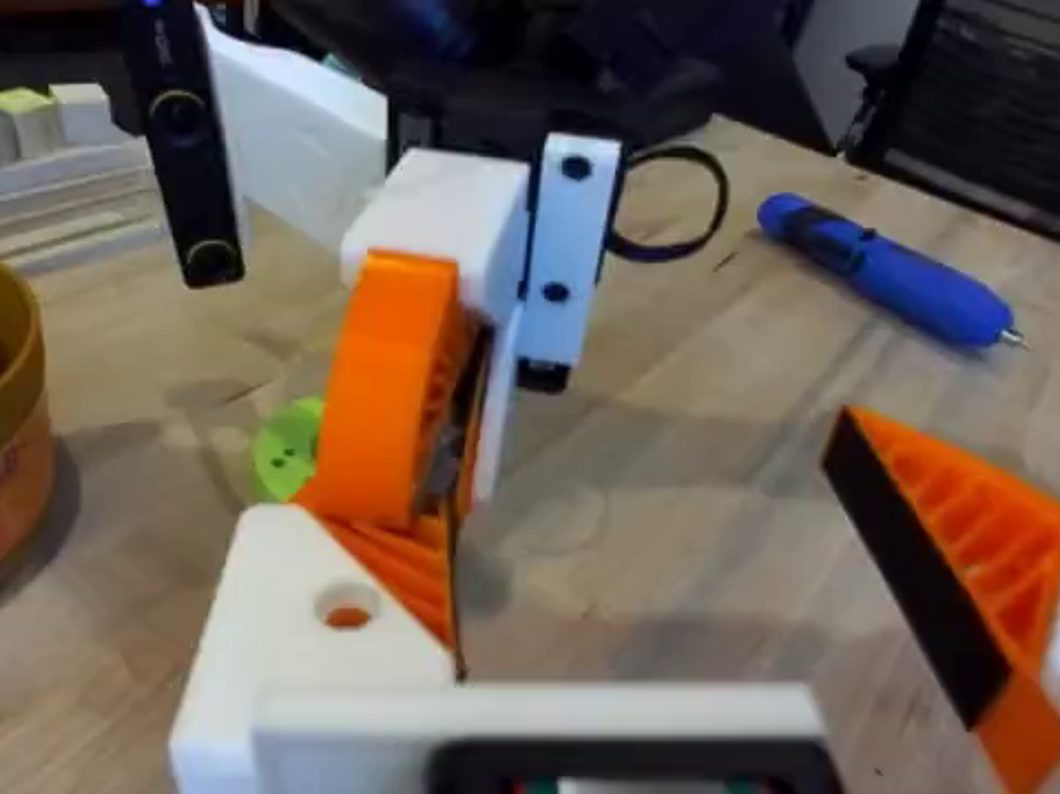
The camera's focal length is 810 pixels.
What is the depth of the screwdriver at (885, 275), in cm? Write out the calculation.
Physical size ≈ 4.4 cm
Opposite edges: (873, 301), (901, 246)
Size in the image = sqrt((901 - 873)^2 + (301 - 246)^2) = 62 px
Distance from the camera = focal length * physical size / size in the image = 810 * 4.4 / 62 = 57.5 cm
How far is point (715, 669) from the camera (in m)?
0.337
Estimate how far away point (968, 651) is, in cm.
12.1
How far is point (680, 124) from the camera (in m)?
0.840
